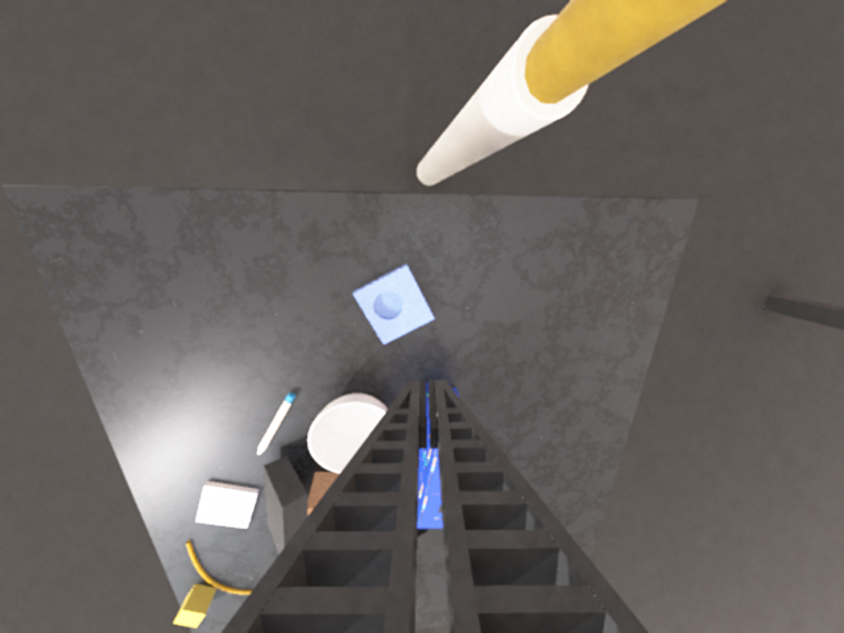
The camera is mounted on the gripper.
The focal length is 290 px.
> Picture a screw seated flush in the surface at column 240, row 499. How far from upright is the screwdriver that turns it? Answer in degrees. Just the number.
1
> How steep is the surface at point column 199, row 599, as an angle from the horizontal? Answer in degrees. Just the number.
90
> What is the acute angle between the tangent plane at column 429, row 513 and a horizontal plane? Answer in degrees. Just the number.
1
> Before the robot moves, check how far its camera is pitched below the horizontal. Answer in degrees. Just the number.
69
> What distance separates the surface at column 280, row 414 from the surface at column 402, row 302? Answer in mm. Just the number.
233
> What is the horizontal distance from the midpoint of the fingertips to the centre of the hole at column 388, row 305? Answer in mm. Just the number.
51
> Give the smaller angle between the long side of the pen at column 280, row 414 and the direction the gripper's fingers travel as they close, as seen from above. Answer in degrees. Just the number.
57
